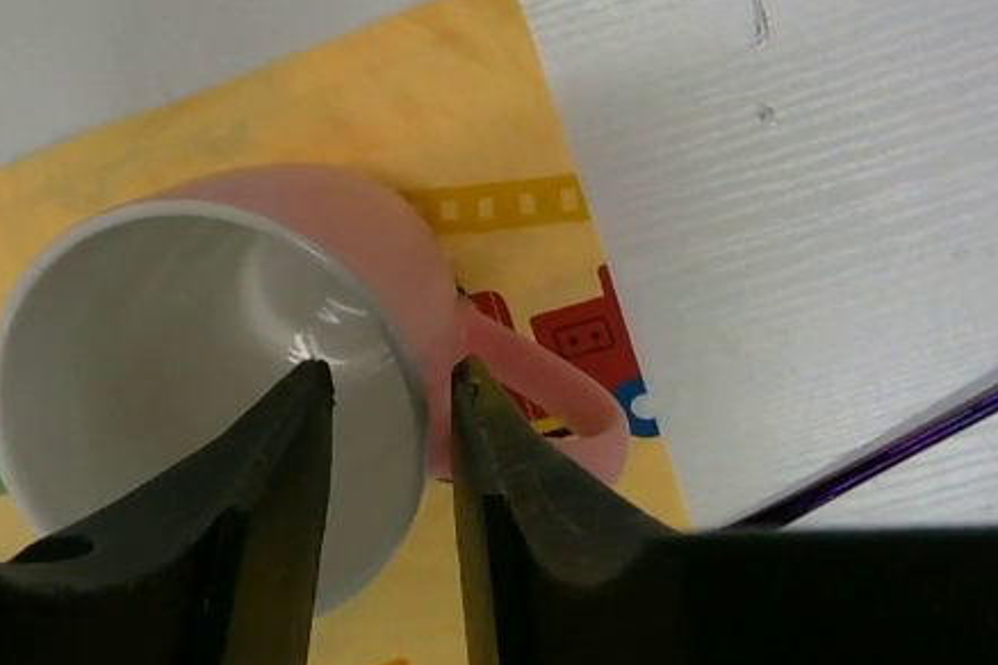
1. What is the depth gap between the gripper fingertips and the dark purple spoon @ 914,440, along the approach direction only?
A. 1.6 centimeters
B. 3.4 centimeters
B.
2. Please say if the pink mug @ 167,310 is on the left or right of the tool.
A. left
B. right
A.
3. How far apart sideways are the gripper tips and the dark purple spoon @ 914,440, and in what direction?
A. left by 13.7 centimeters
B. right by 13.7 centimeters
B.
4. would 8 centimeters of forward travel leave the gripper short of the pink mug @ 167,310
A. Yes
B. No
B.
